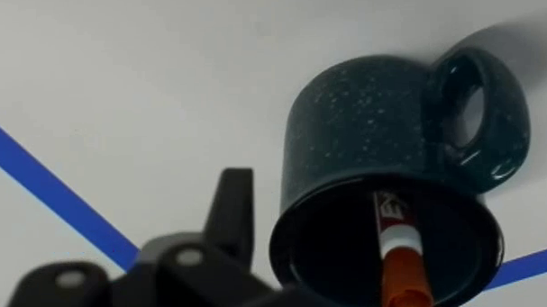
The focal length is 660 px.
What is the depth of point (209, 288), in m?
0.107
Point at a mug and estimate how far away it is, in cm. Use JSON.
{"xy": [354, 125], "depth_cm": 29.4}
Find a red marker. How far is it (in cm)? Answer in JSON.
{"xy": [402, 264], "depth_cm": 26.1}
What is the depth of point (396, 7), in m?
0.318
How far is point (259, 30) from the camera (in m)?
0.327
